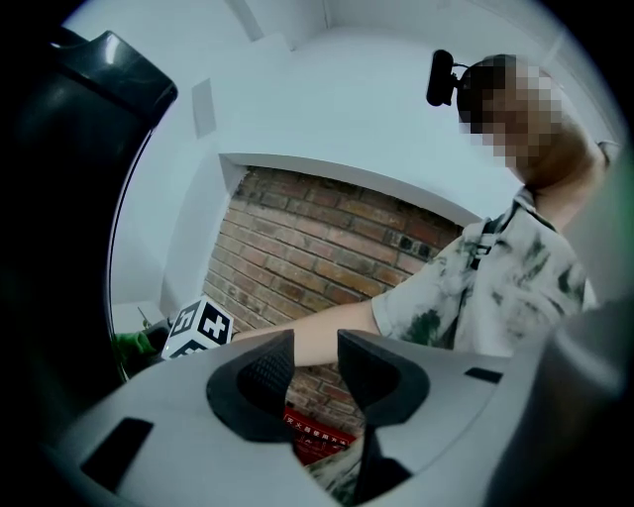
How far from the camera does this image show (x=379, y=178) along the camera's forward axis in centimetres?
31.7

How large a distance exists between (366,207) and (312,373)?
0.591m

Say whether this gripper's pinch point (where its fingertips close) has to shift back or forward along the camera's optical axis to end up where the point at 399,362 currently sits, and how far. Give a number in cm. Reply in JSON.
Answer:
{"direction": "back", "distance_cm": 6.1}

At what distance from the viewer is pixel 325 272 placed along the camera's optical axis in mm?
456

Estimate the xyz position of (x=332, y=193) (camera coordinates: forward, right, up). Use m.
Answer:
(0.468, 0.053, 0.200)

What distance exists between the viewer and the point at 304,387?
0.442 m

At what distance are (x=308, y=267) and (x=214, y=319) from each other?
12.82 inches

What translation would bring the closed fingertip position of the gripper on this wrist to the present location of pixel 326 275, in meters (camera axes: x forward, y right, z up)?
(0.344, 0.023, -0.013)

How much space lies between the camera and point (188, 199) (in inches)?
16.25

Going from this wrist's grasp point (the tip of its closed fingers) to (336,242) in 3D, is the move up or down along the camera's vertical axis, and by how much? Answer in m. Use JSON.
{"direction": "up", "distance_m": 0.091}

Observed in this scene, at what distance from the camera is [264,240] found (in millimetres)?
510

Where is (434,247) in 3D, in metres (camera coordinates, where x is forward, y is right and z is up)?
(0.388, 0.363, 0.022)

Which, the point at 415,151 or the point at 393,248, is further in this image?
the point at 393,248

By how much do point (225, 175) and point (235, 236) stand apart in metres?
0.252

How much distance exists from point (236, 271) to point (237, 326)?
0.705 ft

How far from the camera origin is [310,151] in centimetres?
33.7

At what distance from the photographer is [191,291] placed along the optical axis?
1.685ft

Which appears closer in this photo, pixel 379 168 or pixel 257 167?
pixel 379 168

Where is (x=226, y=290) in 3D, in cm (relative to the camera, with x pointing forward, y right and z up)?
(52.8, -35.5, -14.4)

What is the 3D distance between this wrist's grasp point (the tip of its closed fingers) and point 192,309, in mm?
178

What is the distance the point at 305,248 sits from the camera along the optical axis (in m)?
0.476

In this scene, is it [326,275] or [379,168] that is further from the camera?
[326,275]

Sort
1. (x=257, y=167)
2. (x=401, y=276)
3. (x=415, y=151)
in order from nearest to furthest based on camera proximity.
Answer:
(x=415, y=151) < (x=401, y=276) < (x=257, y=167)

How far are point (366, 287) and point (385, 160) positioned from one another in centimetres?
34.5

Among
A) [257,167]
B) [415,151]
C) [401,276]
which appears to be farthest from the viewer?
[257,167]

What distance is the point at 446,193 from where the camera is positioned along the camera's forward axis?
26.1 centimetres

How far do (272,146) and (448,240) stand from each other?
1.976ft
